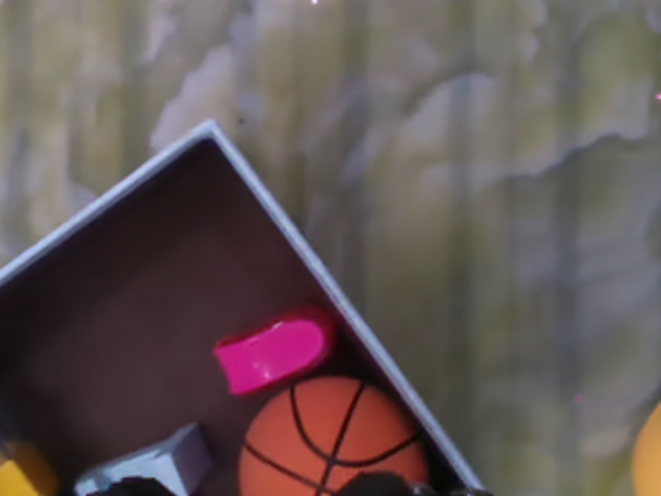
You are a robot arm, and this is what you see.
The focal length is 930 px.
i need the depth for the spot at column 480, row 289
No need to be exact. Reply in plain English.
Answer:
About 34 cm from the camera.
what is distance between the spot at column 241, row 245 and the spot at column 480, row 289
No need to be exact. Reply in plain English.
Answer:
Best guess: 9 cm.
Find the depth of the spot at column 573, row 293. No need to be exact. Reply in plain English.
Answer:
The camera is 35 cm from the spot at column 573, row 293.
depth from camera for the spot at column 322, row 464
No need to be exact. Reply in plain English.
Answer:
The camera is 27 cm from the spot at column 322, row 464.
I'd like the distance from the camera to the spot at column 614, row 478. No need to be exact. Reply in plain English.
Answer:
35 cm or so.
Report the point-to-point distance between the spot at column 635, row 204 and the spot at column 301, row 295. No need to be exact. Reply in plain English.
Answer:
About 13 cm, straight-line.
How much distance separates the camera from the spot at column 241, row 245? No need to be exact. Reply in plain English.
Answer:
That's 33 cm.
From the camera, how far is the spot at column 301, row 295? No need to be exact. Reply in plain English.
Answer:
I'd say 33 cm.
